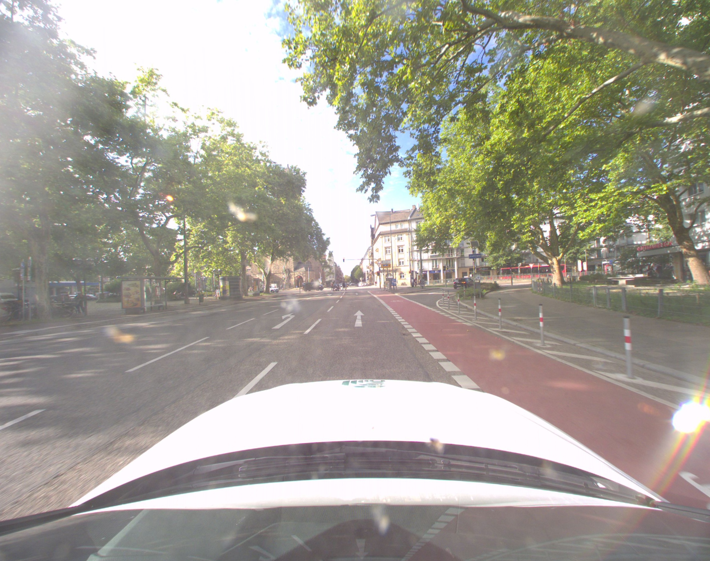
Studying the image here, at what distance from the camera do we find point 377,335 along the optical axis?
24.8ft

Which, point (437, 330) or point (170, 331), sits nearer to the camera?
point (437, 330)

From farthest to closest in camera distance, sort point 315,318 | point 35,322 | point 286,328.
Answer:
1. point 35,322
2. point 315,318
3. point 286,328

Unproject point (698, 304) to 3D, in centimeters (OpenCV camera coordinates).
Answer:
(936, 70, 734)

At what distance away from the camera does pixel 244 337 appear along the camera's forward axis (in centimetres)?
772

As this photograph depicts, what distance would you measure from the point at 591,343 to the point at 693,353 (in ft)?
4.62

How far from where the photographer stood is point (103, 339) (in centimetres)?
843

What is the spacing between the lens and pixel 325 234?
4771cm

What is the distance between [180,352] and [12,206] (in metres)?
19.9

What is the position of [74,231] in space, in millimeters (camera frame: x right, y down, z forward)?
(-25883, -4206, 24064)

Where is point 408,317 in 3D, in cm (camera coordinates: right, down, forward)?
(205, 159, 1123)

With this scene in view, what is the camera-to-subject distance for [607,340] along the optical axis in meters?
5.96

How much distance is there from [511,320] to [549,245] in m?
22.1

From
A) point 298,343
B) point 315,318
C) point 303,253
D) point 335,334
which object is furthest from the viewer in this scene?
point 303,253

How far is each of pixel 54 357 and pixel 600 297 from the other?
1971cm

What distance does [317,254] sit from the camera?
1842 inches

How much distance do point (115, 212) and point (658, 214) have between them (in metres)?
38.7

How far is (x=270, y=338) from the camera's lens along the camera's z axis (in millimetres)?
7330

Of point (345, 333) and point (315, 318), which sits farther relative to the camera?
point (315, 318)

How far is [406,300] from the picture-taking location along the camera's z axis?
1999cm

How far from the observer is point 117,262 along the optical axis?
59293 millimetres

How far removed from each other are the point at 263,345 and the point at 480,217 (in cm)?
979

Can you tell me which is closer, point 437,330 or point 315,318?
point 437,330
